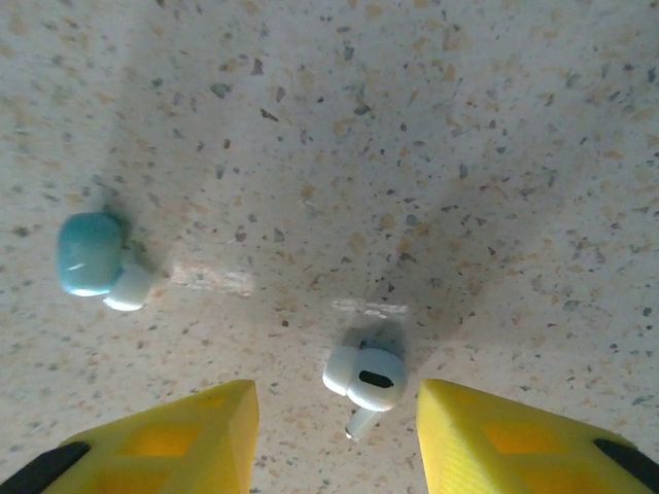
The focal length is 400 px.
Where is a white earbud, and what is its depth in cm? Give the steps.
Position in the image: (366, 378)
Edge pixels: (332, 353), (386, 411)
Size in the image = √((386 - 332)² + (411 - 353)²) = 79 px
Physical size ≈ 2.0 cm
Depth = focal length × physical size / size in the image = 400 × 2.0 / 79 = 10.1 cm
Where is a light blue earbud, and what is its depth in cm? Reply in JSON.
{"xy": [94, 252], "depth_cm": 9.7}
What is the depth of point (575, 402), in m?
0.109
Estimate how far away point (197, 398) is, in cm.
8.0
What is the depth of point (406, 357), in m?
0.110
